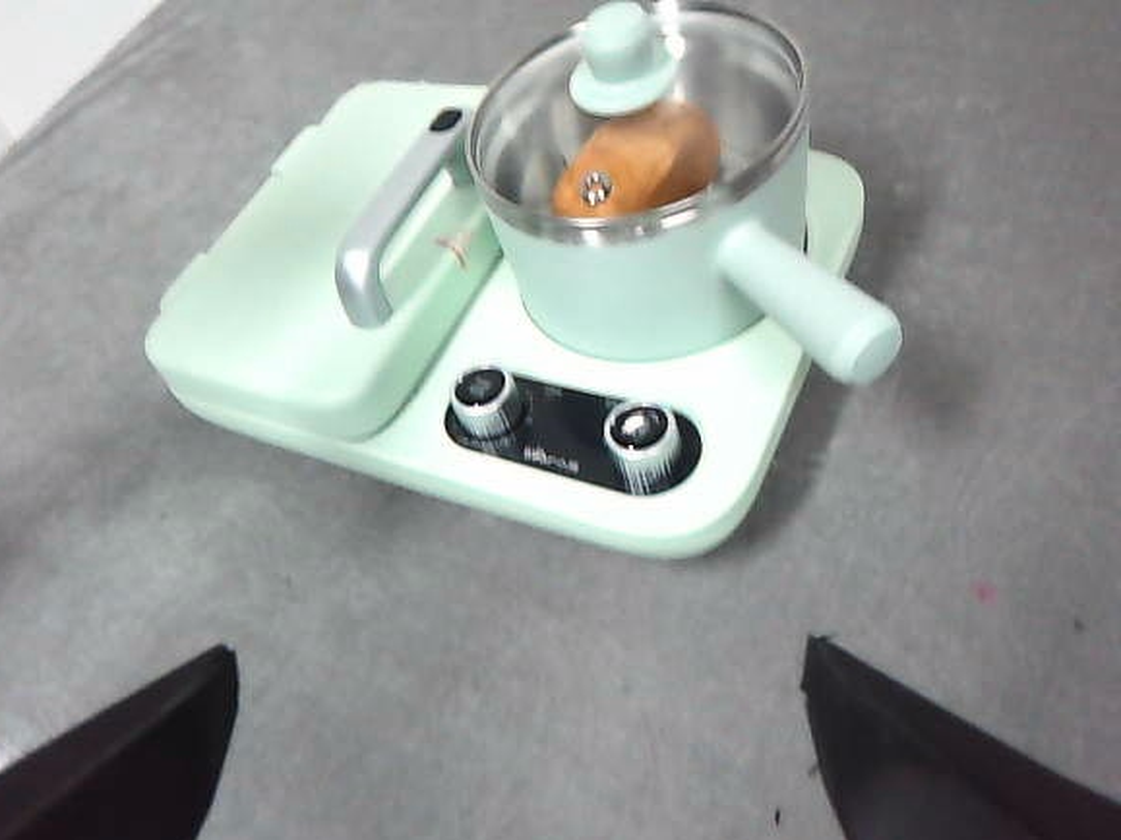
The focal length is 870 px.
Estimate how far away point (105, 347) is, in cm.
65.2
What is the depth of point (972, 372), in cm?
44.5
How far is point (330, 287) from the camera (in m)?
0.480
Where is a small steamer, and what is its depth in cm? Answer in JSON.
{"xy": [659, 270], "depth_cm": 38.0}
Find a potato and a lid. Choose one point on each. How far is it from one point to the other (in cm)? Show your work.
Potato: pixel (643, 159), depth ≈ 39.3 cm
Lid: pixel (639, 105), depth ≈ 38.0 cm
Offset in the image plane ≈ 1.9 cm
Depth offset = 39.3 - 38.0 = 1.3 cm
Distance = √(offset in the image plane² + depth offset²) = √(1.9² + 1.3²) = 2.3 cm
